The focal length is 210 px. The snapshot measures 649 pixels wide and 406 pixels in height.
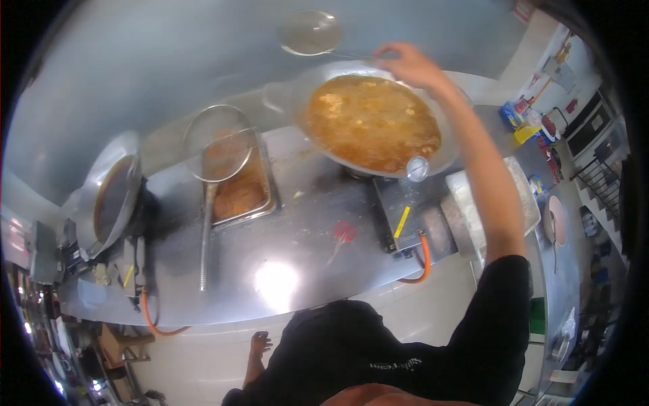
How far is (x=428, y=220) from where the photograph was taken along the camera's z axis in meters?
0.711

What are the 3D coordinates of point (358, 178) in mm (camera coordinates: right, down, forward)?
(149, -102, 750)

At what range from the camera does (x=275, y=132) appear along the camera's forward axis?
30.57 inches

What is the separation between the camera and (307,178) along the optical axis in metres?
0.748

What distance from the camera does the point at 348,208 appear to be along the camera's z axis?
0.706 m

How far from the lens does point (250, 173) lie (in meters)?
0.701

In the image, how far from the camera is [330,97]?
1.882ft

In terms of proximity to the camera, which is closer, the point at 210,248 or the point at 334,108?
the point at 334,108

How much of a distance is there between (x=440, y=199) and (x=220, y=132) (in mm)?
880

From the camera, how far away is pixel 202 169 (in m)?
0.727

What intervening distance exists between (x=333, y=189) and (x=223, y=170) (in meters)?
0.411

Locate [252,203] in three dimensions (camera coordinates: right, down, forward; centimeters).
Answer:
(-21.5, -1.2, 65.9)

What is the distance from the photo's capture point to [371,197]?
0.721 meters

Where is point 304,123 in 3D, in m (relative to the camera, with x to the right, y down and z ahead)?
(-0.037, -0.234, 0.555)

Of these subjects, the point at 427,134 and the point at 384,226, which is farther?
the point at 384,226

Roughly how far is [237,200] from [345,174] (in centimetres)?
39.5

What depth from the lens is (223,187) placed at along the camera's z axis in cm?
68.2

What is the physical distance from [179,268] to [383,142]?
0.812 meters

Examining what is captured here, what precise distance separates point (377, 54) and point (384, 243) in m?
0.569

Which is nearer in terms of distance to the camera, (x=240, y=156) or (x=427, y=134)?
(x=427, y=134)

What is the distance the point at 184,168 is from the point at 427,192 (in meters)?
0.979
